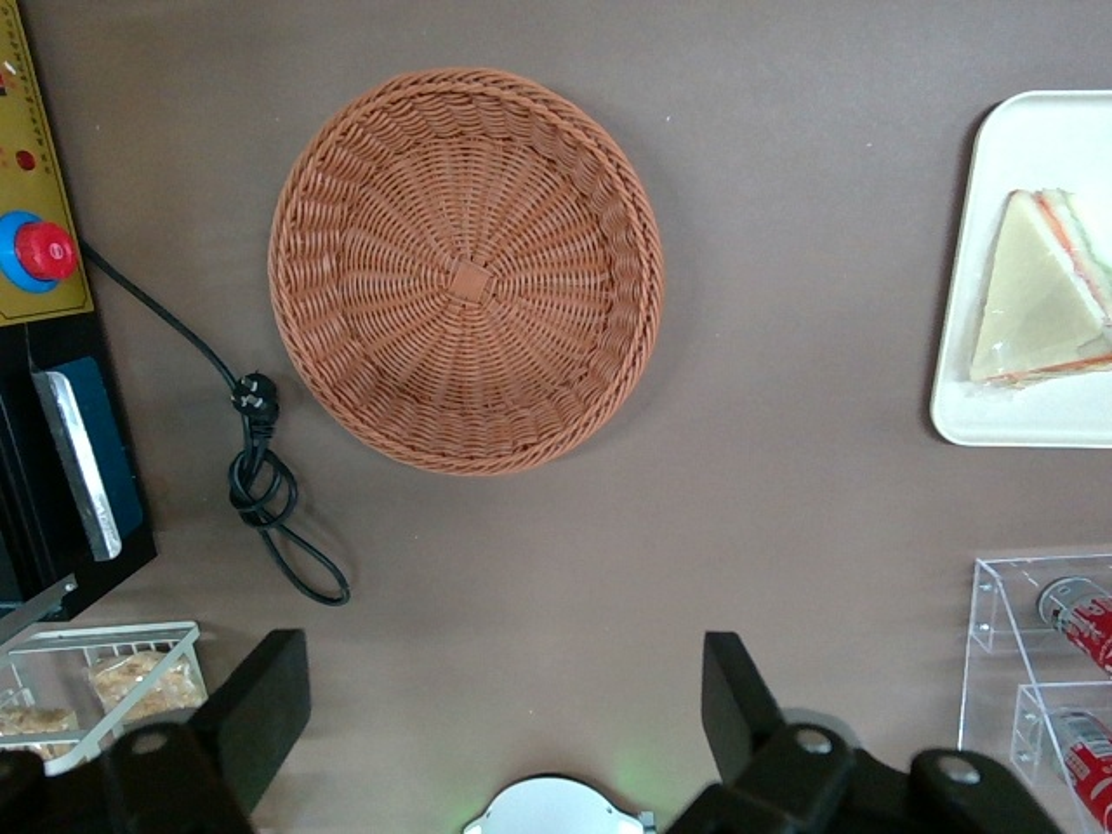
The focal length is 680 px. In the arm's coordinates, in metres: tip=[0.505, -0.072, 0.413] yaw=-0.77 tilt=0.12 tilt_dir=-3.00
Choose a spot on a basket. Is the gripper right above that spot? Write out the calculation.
Basket: at (469, 264)
Spot straight below the gripper: (578, 365)
Gap right in the picture ≈ -0.084 m
Gap up in the picture ≈ 0.079 m
Picture right, in the arm's axes = (cos(yaw), sin(yaw)) = (cos(-0.77), sin(-0.77)) = (0.718, -0.696)
Picture up, in the arm's axes = (-sin(yaw), cos(yaw)) = (0.696, 0.718)
Move = gap right × picture right + gap up × picture up = -0.084 × (0.718, -0.696) + 0.079 × (0.696, 0.718) = (-0.005, 0.115) m
New position = tip + move = (0.505, -0.072) + (-0.005, 0.115) = (0.500, 0.043) m
Distance to move = √((-0.005)² + 0.115²) = 0.115 m
Lined up (within 0.02 m)? 0.115 ≥ 0.02, so no
